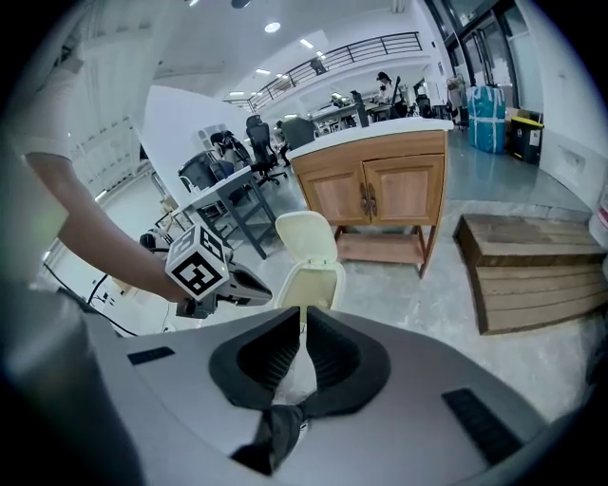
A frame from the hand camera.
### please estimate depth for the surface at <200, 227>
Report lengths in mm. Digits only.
191

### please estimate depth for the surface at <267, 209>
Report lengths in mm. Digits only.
1342

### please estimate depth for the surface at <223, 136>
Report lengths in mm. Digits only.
2119

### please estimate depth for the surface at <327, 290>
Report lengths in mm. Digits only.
453

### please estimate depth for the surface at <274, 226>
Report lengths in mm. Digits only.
1451

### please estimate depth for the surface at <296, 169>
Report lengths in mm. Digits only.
570

